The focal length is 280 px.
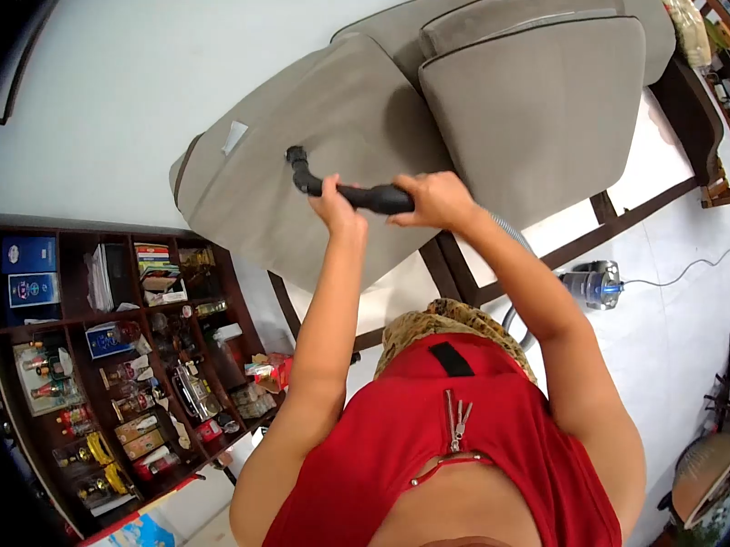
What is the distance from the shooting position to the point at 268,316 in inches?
62.35

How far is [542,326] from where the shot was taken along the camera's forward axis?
1.051 ft

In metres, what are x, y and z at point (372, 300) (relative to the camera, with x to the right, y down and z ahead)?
(0.030, 0.111, 1.157)

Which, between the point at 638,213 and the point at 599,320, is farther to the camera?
the point at 599,320

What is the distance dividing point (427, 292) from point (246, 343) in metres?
1.187

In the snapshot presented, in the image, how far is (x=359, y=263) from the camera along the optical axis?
42.6cm

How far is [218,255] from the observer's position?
1.717 metres

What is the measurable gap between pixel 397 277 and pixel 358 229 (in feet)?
2.431

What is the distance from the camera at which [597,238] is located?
923mm

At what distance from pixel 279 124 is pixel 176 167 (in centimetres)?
58.8

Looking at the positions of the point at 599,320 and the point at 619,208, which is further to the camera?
the point at 599,320

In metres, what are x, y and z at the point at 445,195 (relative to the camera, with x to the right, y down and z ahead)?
(0.114, -0.113, 0.381)

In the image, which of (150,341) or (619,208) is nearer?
(619,208)

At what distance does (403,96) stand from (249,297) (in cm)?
149.3

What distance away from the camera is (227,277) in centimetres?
171.8

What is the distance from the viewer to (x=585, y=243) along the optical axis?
0.948m

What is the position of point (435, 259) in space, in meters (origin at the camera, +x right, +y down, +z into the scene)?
(0.284, -0.054, 1.112)

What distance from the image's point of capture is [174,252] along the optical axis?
1301 millimetres

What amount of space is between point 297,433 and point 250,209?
671 millimetres

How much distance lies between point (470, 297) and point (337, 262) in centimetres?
81.2

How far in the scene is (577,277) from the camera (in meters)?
0.986
